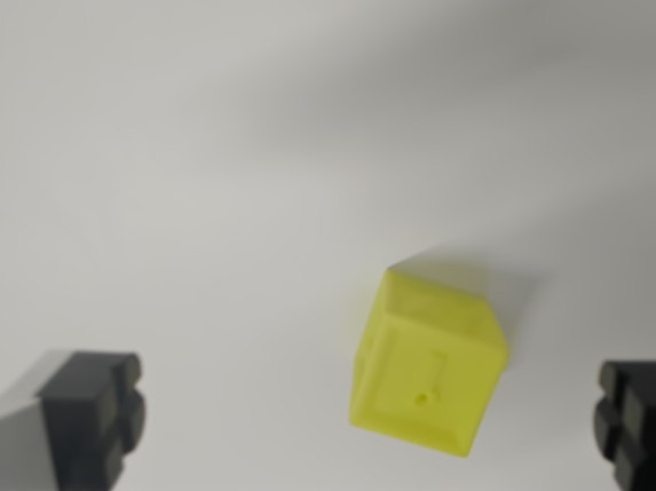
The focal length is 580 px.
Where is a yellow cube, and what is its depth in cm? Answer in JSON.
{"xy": [433, 350], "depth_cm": 24.1}
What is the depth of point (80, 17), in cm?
25.7
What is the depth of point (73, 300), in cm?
29.3
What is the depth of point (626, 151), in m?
0.274
